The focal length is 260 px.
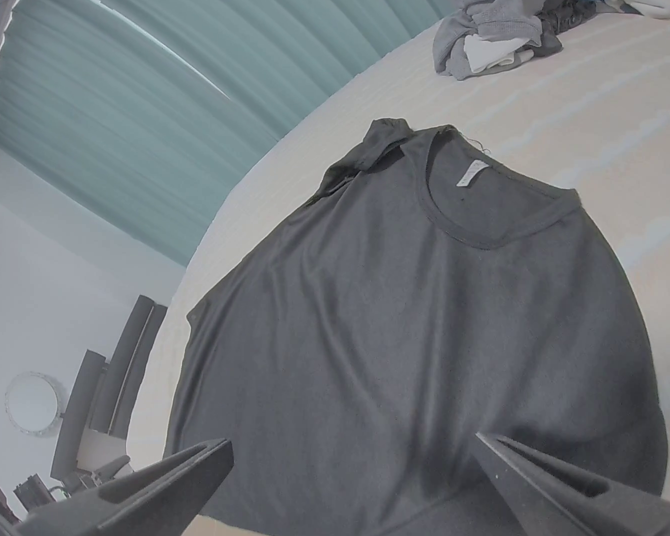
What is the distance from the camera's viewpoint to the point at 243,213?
0.826 metres

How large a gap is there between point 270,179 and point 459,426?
0.859 meters

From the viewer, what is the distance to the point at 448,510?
87mm

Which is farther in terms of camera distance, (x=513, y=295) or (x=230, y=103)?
(x=230, y=103)

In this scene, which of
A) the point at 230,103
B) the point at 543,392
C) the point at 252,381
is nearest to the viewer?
the point at 543,392

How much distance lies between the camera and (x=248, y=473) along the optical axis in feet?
0.642

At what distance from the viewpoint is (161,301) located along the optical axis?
213.3cm

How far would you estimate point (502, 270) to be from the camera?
15.0 centimetres

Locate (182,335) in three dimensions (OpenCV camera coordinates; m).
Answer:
(-0.387, 0.158, 0.583)

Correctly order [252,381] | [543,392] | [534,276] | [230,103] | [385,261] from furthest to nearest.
[230,103] > [252,381] > [385,261] > [534,276] > [543,392]

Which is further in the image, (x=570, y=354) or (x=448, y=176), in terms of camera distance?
(x=448, y=176)

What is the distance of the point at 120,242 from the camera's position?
2.027 metres

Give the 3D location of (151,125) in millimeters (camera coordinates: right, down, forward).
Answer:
(-1241, -1018, 1481)

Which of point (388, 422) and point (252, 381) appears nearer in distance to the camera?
point (388, 422)

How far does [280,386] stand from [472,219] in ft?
0.744

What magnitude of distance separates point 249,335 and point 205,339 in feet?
0.502

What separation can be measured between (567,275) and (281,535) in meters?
0.280

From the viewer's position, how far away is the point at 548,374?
0.324 ft

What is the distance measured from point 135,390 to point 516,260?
2384 mm

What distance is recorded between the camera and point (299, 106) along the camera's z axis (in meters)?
1.455

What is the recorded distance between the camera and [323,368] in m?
0.207

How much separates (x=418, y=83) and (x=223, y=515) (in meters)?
0.752

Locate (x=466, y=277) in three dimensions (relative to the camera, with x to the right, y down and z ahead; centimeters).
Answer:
(9.0, 0.4, 16.7)
